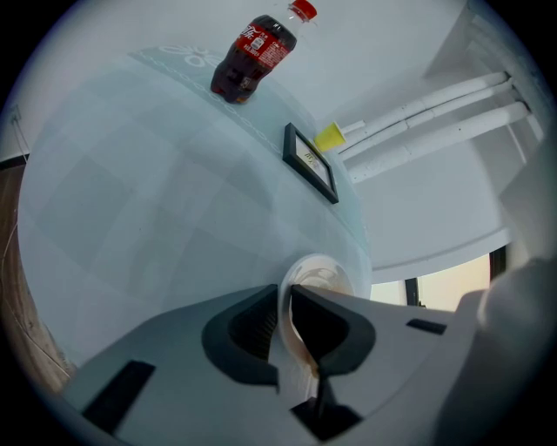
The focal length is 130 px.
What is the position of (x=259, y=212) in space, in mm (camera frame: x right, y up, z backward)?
(-18, 10, -122)

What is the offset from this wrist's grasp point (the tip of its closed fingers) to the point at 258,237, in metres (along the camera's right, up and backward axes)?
(-0.025, 0.041, -0.004)

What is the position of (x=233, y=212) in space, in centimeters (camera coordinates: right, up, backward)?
(-3.6, 0.9, -10.3)

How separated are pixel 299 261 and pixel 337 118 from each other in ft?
3.20

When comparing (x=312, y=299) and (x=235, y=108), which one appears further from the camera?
(x=235, y=108)

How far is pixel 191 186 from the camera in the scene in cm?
8.3

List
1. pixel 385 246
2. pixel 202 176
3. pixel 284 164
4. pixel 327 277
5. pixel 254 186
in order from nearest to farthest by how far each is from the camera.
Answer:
pixel 202 176, pixel 254 186, pixel 327 277, pixel 284 164, pixel 385 246

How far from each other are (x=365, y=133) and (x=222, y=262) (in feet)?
2.53

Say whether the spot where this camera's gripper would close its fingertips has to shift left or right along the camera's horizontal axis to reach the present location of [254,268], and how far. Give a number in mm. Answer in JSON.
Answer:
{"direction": "left", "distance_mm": 27}

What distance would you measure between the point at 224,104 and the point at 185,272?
19.4cm

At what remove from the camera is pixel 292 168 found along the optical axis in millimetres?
193

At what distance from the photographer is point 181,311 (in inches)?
2.39

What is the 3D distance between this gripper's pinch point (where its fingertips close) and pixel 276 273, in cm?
1.4

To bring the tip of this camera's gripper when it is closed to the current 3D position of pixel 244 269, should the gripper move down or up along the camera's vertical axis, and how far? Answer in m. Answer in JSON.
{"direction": "up", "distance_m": 0.018}

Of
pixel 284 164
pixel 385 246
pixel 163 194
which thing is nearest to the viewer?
pixel 163 194

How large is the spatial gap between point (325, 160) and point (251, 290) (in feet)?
1.02

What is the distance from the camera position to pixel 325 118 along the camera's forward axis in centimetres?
68.0

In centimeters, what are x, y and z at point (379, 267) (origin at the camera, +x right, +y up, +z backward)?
(63.5, -28.3, -68.7)

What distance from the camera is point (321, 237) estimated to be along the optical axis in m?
0.19

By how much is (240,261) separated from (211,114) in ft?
0.51

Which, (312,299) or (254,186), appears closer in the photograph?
(312,299)

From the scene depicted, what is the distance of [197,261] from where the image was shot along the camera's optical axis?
7.4cm

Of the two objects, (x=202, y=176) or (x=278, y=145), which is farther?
(x=278, y=145)

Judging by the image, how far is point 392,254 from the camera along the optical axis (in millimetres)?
631

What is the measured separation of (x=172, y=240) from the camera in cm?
6.7

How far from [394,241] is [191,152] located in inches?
36.68

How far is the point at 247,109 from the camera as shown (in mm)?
160
